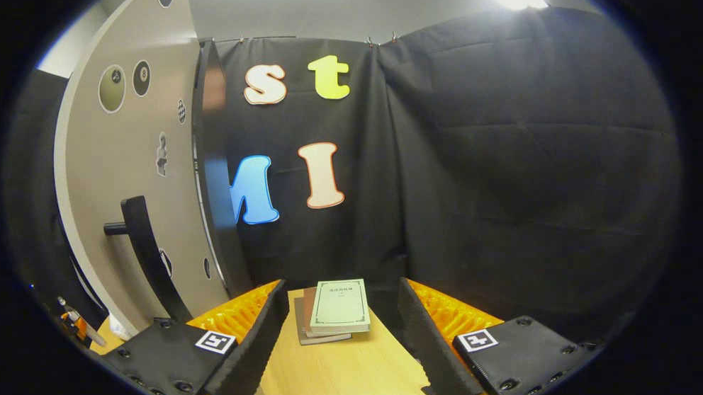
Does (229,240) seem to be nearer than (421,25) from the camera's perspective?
Yes

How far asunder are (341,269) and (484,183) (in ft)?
2.47

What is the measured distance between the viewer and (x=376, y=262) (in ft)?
3.36

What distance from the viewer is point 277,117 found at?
0.87 metres

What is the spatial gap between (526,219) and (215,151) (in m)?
0.93

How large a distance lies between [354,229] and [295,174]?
39.2 cm

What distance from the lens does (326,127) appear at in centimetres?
96.0

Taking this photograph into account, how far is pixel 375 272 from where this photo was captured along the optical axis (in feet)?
3.37

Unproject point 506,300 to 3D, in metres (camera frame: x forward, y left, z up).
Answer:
(0.612, -0.575, -0.436)

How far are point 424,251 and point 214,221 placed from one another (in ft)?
2.58

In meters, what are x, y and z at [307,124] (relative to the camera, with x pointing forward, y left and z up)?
(0.931, 0.188, 0.358)

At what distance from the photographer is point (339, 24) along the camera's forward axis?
3.113 feet

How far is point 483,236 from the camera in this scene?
0.71m

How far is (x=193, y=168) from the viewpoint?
12.66 inches

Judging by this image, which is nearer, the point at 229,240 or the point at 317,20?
the point at 229,240

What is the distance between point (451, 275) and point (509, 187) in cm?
45.0

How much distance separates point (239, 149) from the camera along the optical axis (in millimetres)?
806

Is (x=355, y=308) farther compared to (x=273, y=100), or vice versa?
(x=273, y=100)

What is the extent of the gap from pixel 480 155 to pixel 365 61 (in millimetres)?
796

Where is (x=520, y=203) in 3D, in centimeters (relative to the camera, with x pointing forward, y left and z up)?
(60.1, -56.0, -2.9)

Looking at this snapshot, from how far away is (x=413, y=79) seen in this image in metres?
0.87
